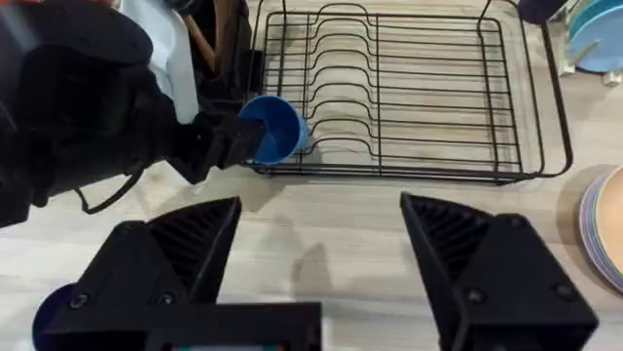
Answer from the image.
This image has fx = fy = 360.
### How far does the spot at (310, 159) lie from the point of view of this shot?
19.7 inches

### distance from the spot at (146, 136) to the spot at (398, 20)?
18.0 inches

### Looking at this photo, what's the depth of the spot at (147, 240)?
5.5 inches

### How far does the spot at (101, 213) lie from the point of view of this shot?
18.9 inches

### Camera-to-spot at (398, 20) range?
22.5 inches

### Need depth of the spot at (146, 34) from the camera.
8.7 inches

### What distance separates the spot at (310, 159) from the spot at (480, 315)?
15.9 inches

